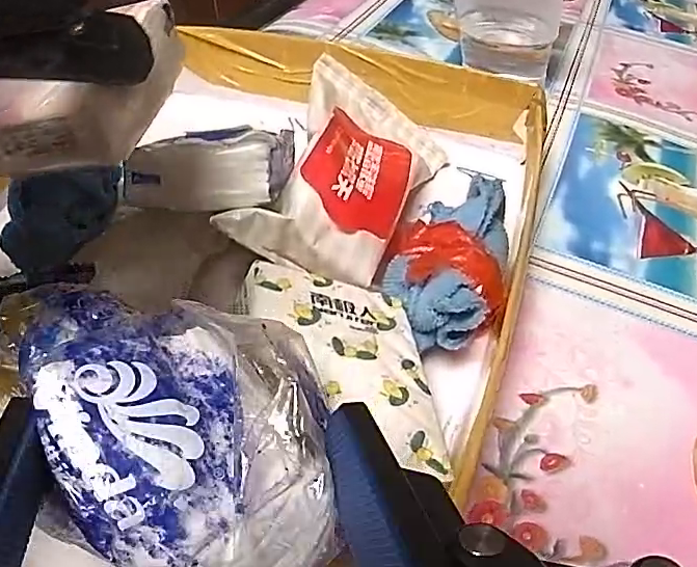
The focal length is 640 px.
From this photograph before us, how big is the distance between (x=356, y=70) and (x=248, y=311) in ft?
0.562

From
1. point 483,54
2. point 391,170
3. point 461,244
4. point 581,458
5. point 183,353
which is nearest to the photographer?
point 183,353

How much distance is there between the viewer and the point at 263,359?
0.120 m

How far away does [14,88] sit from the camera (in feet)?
0.502

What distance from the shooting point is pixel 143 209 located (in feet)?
0.734

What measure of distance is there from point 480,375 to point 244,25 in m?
0.328

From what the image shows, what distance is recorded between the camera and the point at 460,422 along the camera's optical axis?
198 mm

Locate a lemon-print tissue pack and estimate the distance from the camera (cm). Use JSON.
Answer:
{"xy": [350, 340], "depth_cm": 17.7}

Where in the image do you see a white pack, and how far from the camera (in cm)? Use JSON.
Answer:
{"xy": [205, 168], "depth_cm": 21.0}

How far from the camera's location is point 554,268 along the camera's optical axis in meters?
0.255

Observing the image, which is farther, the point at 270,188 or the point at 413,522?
the point at 270,188

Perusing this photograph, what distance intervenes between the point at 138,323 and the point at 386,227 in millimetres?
124

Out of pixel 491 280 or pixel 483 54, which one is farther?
pixel 483 54

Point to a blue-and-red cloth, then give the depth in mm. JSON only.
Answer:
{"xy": [454, 277], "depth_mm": 197}

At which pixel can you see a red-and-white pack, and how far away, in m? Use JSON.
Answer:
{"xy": [360, 179], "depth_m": 0.232}

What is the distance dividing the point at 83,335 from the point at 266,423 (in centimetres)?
3.7

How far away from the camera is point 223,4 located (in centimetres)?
144.0

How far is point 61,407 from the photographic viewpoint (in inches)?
3.90

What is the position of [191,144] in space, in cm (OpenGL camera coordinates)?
(-5.4, 4.8, -21.3)

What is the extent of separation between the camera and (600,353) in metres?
0.223

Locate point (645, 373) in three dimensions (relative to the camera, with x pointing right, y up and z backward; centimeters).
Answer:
(11.1, -3.3, -21.5)
